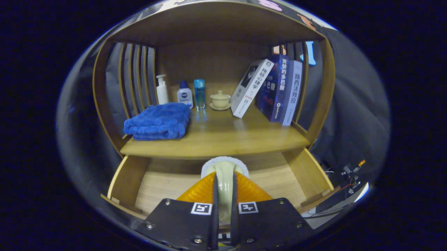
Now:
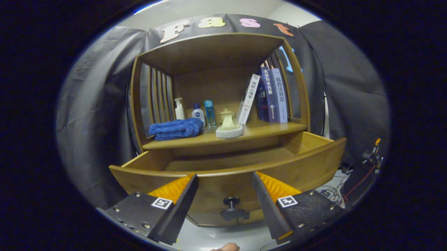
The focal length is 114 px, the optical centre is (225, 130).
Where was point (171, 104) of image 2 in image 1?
[152, 81]
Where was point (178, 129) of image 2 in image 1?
[159, 132]
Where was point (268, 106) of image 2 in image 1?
[274, 103]
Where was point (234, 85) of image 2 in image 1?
[235, 62]
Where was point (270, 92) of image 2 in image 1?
[282, 88]
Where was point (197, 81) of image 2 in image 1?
[187, 52]
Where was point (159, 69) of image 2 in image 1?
[137, 43]
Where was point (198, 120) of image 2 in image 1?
[184, 113]
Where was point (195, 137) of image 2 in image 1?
[180, 140]
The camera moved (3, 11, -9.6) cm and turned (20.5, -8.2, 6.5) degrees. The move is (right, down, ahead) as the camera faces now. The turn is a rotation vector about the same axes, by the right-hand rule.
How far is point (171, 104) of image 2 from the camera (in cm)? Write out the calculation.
In image 1: (152, 81)
Lens distortion: too large to triangulate
Depth by eye ≈ 56.4 cm
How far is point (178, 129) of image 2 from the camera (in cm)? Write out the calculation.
In image 1: (159, 132)
Lens distortion: too large to triangulate
Depth by eye ≈ 33.8 cm
